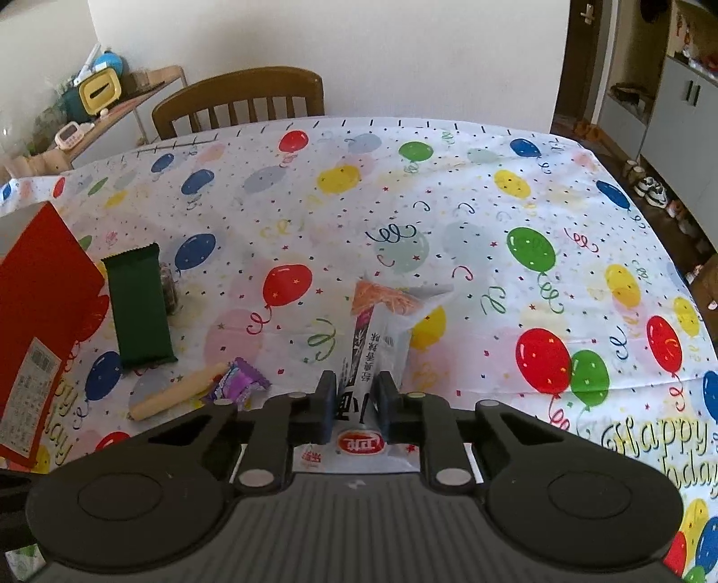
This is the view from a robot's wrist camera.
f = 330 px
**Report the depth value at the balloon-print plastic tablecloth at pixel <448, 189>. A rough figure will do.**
30 cm

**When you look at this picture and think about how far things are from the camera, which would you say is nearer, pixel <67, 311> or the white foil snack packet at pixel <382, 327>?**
the white foil snack packet at pixel <382, 327>

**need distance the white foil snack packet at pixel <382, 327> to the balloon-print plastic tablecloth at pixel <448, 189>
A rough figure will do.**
22 cm

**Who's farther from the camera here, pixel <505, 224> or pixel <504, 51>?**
pixel <504, 51>

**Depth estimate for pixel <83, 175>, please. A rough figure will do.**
44 cm

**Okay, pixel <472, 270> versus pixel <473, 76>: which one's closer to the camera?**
pixel <472, 270>

